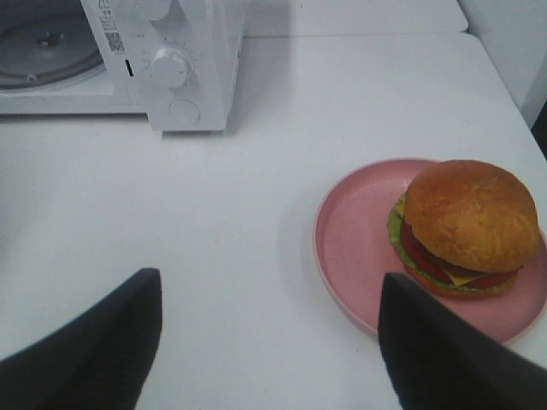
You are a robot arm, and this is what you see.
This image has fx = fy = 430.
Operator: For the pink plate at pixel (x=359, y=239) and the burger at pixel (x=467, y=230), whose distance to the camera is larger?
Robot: The pink plate
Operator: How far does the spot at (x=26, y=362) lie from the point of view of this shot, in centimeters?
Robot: Roughly 7.0 cm
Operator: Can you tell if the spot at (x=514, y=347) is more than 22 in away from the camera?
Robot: No
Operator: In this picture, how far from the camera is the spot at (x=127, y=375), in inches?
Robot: Roughly 3.7 in
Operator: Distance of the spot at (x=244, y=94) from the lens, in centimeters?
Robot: Roughly 58.3 cm
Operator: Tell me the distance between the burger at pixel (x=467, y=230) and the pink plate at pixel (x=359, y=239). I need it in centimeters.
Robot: Roughly 11.4 cm
